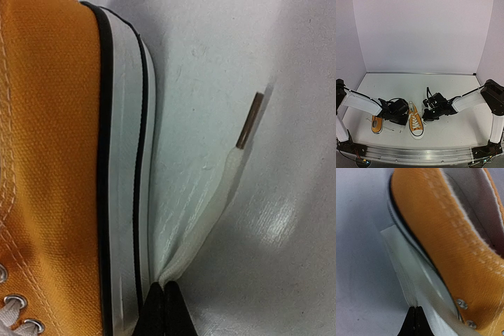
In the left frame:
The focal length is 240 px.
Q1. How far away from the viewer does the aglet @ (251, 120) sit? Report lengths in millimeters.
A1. About 75 millimeters.

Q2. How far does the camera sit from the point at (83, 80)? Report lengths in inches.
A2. About 2.6 inches.

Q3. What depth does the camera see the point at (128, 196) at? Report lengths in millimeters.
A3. About 84 millimeters.

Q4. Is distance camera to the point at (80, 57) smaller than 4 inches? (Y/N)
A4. Y.

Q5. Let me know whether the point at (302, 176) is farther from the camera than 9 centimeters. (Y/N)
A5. N.

